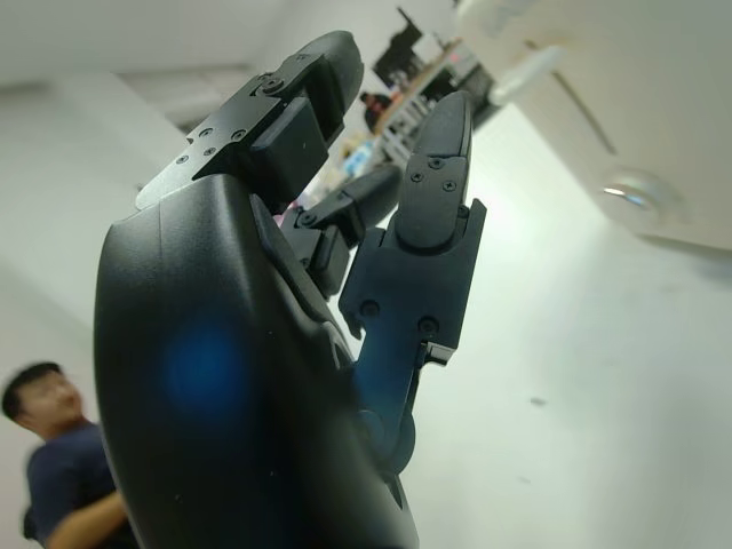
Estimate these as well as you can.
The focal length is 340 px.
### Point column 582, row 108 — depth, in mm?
around 146 mm

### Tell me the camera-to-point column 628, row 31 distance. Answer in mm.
around 108 mm

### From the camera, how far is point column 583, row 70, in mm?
around 130 mm

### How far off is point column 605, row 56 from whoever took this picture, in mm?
around 119 mm

